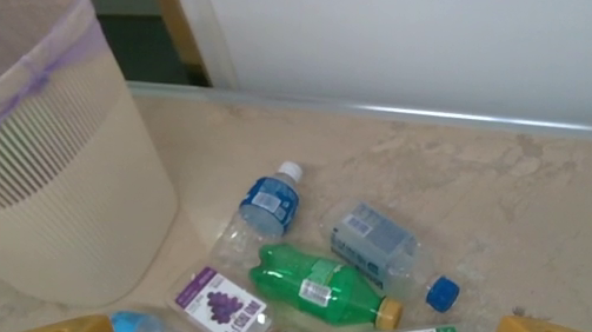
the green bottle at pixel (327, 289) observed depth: 17.7 in
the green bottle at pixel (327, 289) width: 2.3 in
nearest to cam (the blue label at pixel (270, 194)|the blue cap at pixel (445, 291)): the blue cap
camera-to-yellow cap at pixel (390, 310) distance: 17.2 in
